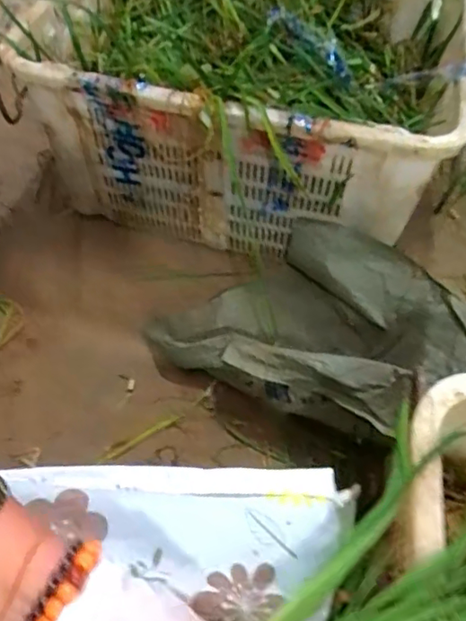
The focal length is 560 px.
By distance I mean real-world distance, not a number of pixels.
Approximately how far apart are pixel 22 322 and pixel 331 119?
0.622 meters

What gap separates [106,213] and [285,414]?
0.550 meters

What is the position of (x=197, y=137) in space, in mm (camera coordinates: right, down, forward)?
(-50, -250, 796)

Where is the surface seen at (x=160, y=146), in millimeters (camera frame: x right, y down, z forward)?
(-115, -259, 868)

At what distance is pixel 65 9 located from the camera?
0.984 m

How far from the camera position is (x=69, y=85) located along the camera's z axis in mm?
809

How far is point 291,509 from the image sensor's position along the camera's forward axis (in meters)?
0.412

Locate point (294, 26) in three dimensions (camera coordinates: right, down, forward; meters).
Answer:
(0.106, -0.489, 0.940)

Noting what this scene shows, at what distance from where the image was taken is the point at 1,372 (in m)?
0.924

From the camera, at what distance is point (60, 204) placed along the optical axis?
1.165m

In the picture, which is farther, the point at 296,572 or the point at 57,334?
the point at 57,334

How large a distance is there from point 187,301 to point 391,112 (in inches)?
19.92

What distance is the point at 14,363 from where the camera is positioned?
0.936 meters

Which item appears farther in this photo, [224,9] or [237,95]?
[224,9]

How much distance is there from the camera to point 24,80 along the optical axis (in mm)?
843

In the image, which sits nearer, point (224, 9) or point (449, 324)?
point (449, 324)

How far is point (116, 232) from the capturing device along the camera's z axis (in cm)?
112.5

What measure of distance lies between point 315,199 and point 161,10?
0.612m

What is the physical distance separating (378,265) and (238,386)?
1.038ft

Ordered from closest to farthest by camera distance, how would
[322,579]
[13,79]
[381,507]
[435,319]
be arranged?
1. [322,579]
2. [381,507]
3. [13,79]
4. [435,319]

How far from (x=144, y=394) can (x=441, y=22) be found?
855 mm

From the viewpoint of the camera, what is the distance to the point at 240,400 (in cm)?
88.6

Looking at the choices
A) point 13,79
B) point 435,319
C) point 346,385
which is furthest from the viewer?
point 435,319
